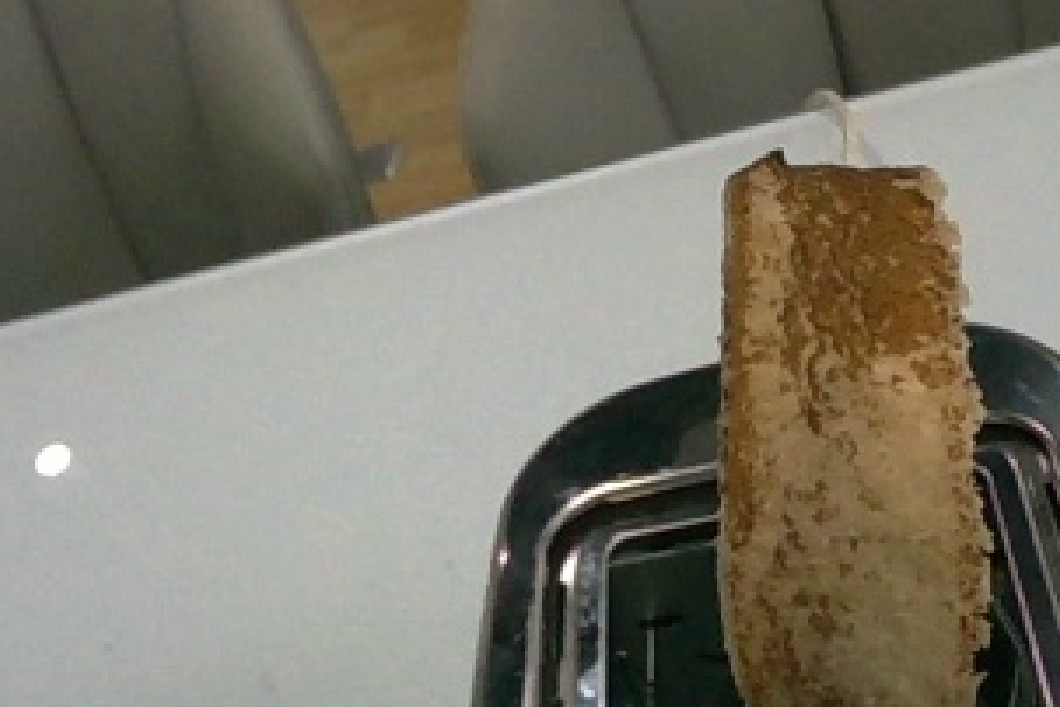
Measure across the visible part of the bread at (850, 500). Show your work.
Actual size: about 1.6 cm
Edges: (722, 500), (977, 500)
Size in the image = 977 - 722 = 255 px
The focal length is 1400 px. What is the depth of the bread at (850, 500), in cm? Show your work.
Distance = focal length * actual size / size in the image = 1400 * 1.6 / 255 = 8.8 cm
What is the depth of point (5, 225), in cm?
101.5
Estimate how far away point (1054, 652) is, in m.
0.276
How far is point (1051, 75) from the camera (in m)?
0.725
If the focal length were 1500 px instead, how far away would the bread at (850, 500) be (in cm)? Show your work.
Distance = focal length * actual size / size in the image = 1500 * 1.6 / 255 = 9.4 cm
